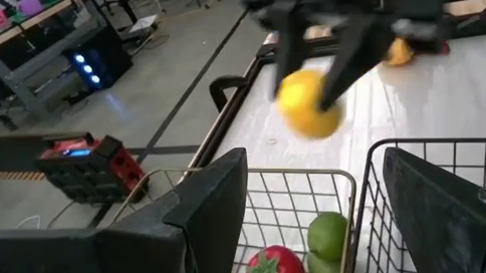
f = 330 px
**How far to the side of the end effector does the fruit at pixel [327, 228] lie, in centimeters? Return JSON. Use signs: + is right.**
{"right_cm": 3.5}

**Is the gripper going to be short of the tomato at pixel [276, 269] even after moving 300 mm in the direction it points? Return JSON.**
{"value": false}

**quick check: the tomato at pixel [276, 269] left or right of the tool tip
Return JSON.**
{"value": "left"}

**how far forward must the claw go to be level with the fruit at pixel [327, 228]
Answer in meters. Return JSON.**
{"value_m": 0.187}

